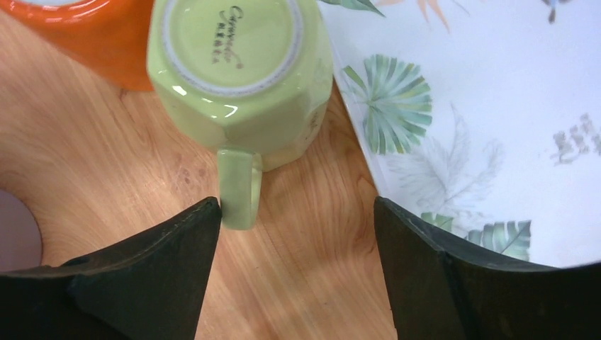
[request] How far away does point 43,45 sit from the point where this was shot?
[reply] Around 8.2 inches
[request] Tell me the distance from the viewpoint to point 487,217.
[reply] Around 8.2 inches
[request] Could you check if point 350,214 is closer to the camera than 21 inches?
[reply] Yes
